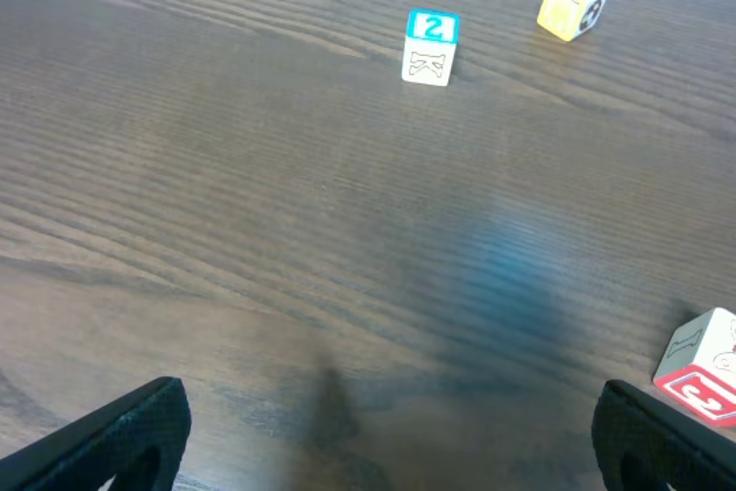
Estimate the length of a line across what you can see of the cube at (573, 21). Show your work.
Real size ≈ 4.0 cm
Edge pixels: (537, 21), (596, 21)
Apparent size = 596 - 537 = 59 px
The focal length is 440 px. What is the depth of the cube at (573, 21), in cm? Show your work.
Depth = focal length · real size / apparent size = 440 · 4.0 / 59 = 29.8 cm
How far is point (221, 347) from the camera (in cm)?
18.7
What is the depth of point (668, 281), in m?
0.216
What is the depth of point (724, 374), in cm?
16.2
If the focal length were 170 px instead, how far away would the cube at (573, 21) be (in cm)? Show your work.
Depth = focal length · real size / apparent size = 170 · 4.0 / 59 = 11.5 cm
